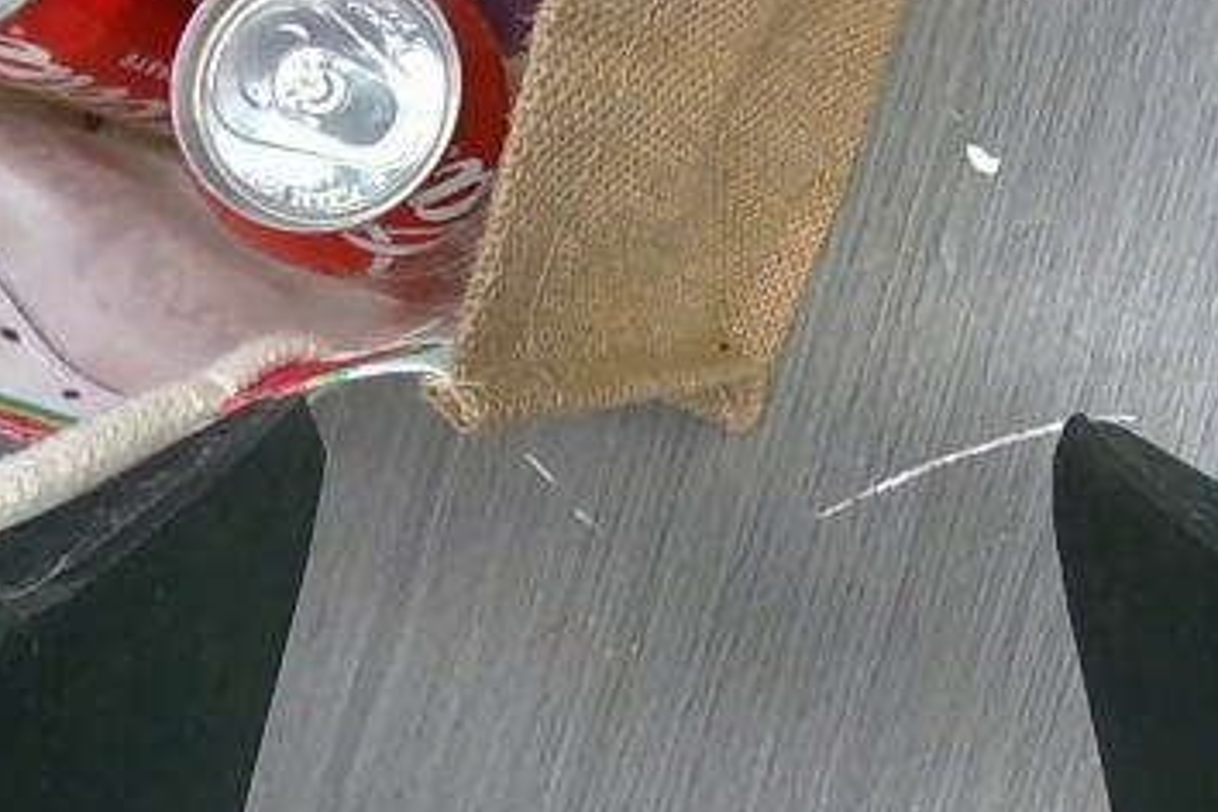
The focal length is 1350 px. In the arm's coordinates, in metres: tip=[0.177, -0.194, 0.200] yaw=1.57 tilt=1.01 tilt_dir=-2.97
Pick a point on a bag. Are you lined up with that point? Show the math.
Bag: at (676, 139)
Going straight down, the gripper lands at: (889, 432)
Offset right in the picture ≈ -0.027 m
Offset up in the picture ≈ 0.054 m
Picture right, in the arm's axes = (cos(yaw), sin(yaw)) = (cos(1.57), sin(1.57)) = (0.001, 1.000)
Picture up, in the arm's axes = (-sin(yaw), cos(yaw)) = (-1.000, 0.001)
Move = offset right × picture right + offset up × picture up = -0.027 × (0.001, 1.000) + 0.054 × (-1.000, 0.001) = (-0.054, -0.027) m
Target = tip + move = (0.177, -0.194) + (-0.054, -0.027) = (0.123, -0.221) m
Length of the move = √((-0.054)² + (-0.027)²) = 0.060 m
Lined up (within 0.02 m)? 0.060 ≥ 0.02, so no
